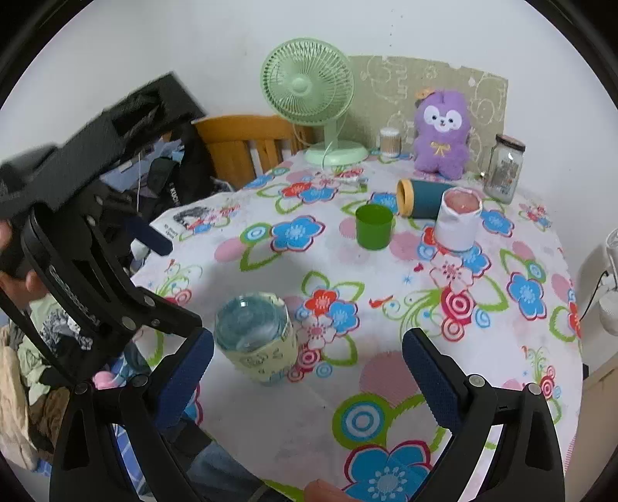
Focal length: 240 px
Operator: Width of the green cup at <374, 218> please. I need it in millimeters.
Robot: 48 mm
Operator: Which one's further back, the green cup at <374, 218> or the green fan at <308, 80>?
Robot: The green fan
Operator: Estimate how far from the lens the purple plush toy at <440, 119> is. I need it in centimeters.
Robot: 39.9 cm
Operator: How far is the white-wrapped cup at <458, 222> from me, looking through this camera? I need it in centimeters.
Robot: 26.7 cm
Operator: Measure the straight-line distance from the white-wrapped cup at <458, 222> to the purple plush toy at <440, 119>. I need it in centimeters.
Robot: 31.5 cm
